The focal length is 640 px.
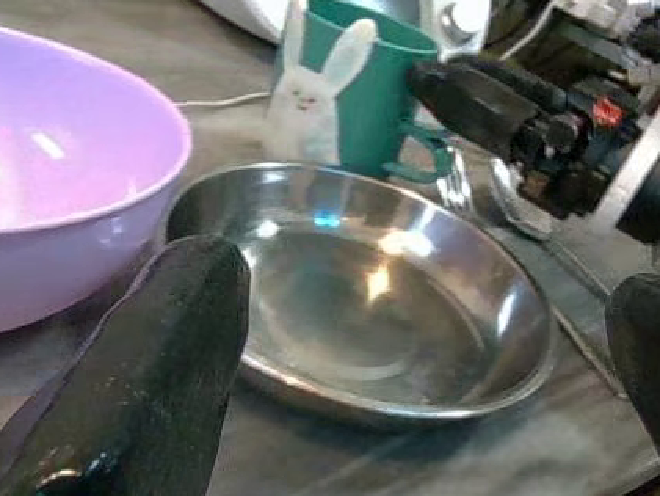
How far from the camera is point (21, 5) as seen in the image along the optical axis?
1.566ft

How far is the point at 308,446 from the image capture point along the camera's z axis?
0.203m

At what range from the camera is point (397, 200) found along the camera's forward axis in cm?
30.8

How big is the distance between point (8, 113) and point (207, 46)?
300 millimetres

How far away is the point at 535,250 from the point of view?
37.9 cm

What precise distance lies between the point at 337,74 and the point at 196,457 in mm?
243

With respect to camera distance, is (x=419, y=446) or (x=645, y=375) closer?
(x=645, y=375)

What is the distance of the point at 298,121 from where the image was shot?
0.317m

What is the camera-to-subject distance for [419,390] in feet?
0.773

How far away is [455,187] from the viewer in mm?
392

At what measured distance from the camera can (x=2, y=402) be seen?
7.41 inches

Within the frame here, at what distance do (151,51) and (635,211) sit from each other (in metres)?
0.363

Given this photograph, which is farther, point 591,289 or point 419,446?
point 591,289

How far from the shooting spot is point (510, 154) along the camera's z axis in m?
0.272

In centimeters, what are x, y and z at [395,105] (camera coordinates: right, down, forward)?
(3.2, -6.9, 30.7)

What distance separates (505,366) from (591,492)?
0.179 feet

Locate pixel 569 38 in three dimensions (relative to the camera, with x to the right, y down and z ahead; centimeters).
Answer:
(30.4, -26.5, 77.8)

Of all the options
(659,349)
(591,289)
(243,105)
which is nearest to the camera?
(659,349)

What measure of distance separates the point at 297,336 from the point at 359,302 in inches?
1.51

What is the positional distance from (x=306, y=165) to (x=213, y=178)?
0.051m

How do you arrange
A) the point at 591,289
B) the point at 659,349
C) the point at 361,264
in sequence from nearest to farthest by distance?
1. the point at 659,349
2. the point at 361,264
3. the point at 591,289

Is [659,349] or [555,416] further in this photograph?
[555,416]

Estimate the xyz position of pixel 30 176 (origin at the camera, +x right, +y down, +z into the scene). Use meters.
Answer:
(-0.108, -0.026, 0.242)
